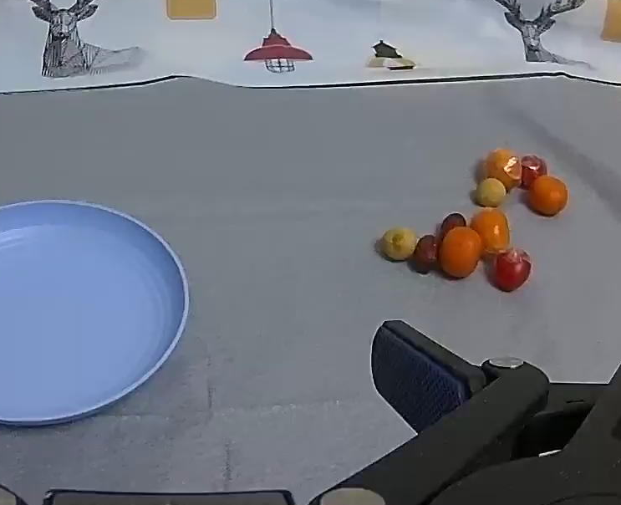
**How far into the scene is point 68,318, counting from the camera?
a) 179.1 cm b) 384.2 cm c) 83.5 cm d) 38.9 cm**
d

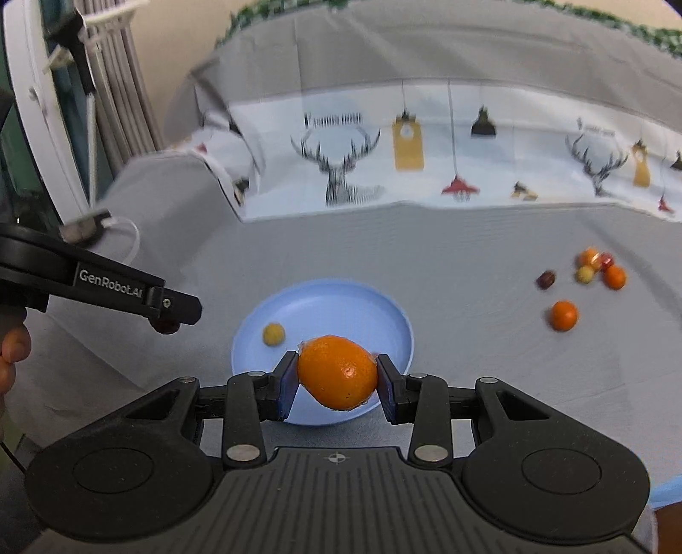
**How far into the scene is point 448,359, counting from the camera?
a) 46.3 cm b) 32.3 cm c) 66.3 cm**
b

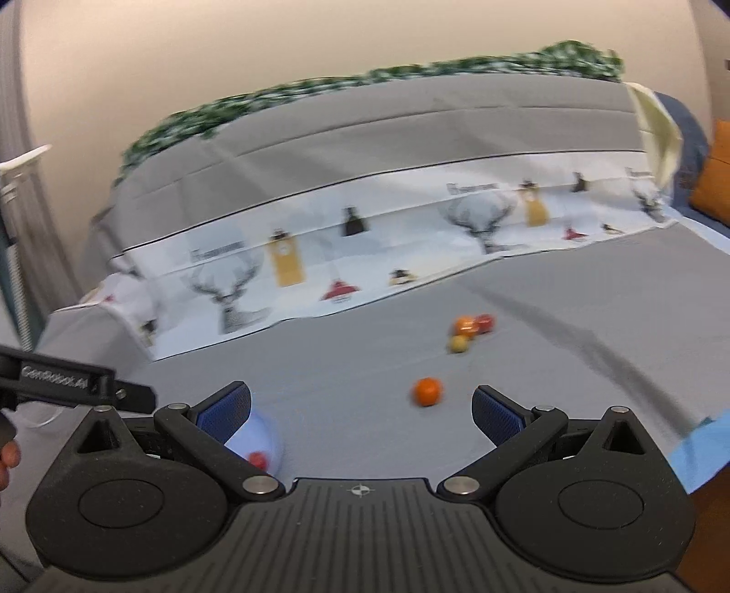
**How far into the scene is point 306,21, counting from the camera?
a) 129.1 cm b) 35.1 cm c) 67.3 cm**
c

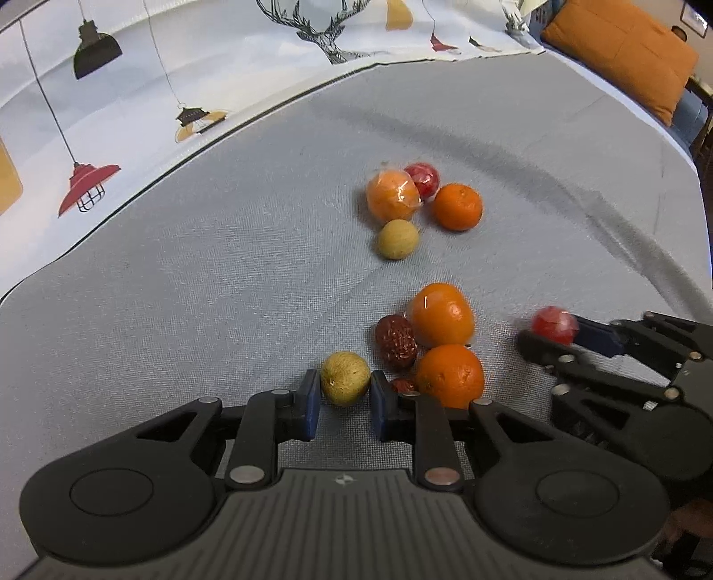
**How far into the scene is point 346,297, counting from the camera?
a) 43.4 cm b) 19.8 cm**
b

